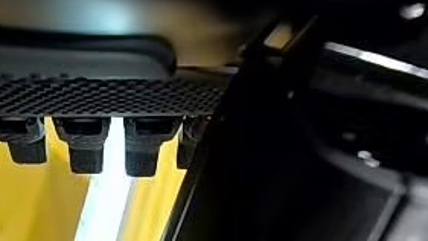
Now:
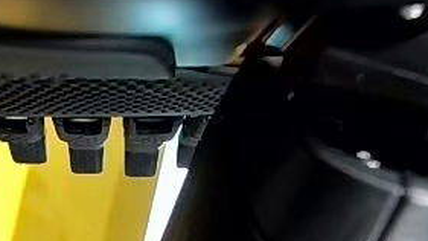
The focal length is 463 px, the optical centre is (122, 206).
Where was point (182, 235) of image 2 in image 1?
on the gripper
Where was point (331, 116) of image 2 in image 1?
on the gripper
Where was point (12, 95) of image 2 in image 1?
on the gripper
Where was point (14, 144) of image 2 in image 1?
on the gripper
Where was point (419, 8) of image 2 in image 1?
on the gripper
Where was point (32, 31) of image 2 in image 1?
on the gripper
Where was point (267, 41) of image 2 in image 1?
on the gripper
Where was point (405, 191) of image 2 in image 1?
on the gripper
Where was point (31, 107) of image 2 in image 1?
on the gripper
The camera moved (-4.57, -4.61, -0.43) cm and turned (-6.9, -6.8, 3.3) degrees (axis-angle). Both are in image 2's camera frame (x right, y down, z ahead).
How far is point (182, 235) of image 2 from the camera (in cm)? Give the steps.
Same point in image 1: it moves with the camera, so can't triangulate
Estimated depth ≈ 8.0 cm
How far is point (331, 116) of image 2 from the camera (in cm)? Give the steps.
Same point in image 1: it moves with the camera, so can't triangulate
Estimated depth ≈ 6.2 cm
